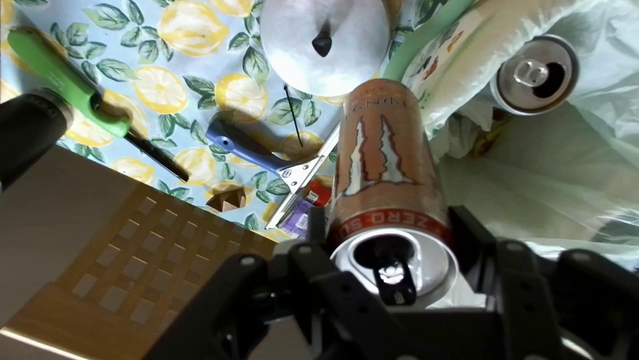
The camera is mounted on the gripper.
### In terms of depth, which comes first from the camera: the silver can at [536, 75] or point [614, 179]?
The silver can at [536, 75]

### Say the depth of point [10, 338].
Approx. 0.615 m

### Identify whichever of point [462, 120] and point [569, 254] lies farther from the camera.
Point [462, 120]

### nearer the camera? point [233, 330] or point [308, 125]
Point [233, 330]

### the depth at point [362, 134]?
Approx. 0.188 m

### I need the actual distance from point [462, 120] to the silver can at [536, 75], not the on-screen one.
Approx. 0.197 m

